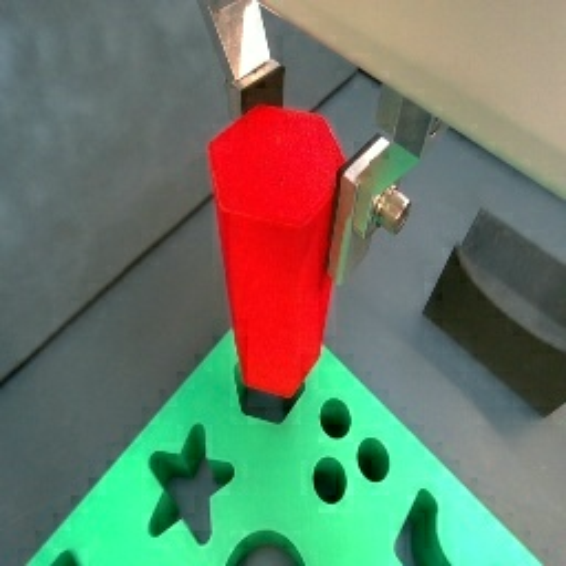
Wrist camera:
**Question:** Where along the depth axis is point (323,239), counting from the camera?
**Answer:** 121 millimetres

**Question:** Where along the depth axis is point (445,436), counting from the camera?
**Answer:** 289 millimetres

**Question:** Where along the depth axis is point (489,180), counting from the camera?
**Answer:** 439 millimetres

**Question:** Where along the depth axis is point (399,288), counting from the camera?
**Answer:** 359 millimetres

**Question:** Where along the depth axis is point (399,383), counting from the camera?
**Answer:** 311 millimetres

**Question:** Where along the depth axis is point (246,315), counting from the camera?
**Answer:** 139 millimetres

